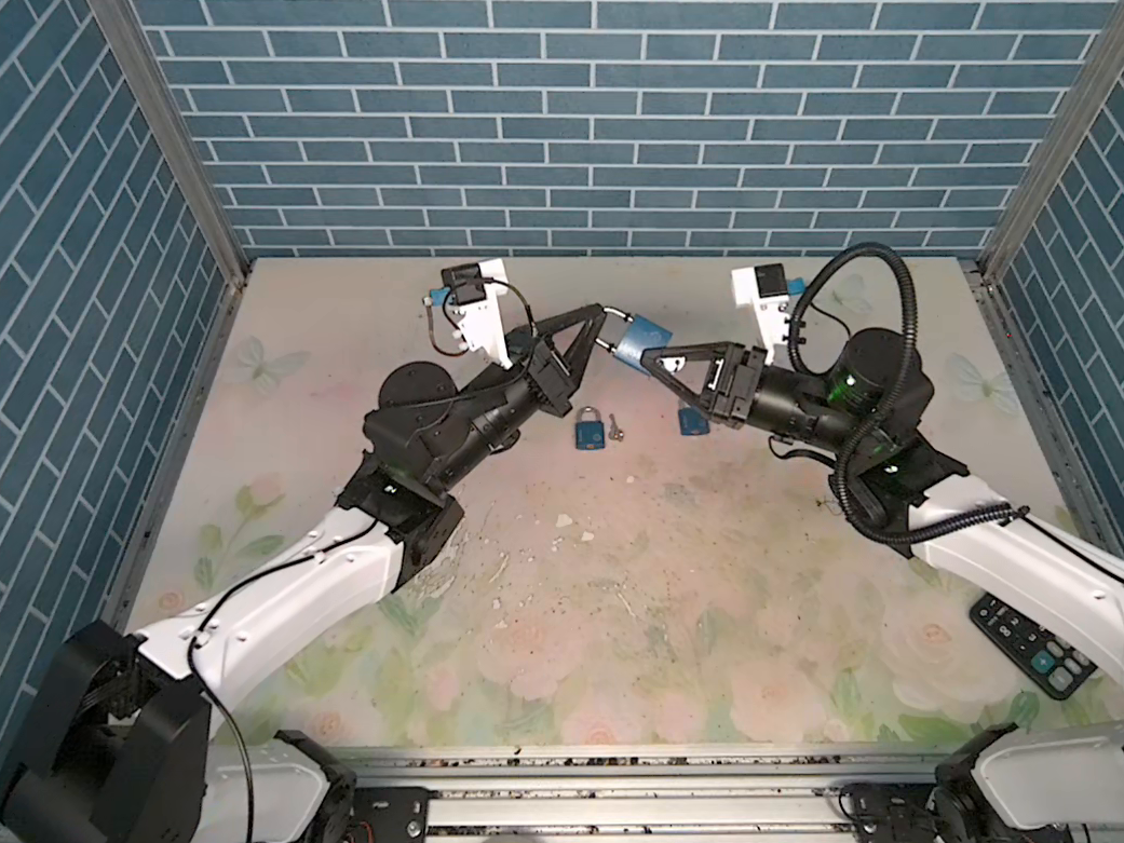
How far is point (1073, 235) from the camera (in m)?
1.08
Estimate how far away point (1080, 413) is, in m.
1.07
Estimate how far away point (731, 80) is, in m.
1.03
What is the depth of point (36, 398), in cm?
81.7
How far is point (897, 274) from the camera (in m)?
0.56
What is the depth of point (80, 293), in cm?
88.7
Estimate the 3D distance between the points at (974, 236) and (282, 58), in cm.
103.9
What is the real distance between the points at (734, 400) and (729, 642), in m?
0.36
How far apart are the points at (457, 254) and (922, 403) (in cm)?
82.0
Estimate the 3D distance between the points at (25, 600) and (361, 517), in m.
0.47
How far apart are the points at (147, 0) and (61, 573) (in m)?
0.66
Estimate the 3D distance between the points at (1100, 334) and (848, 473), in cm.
61.7
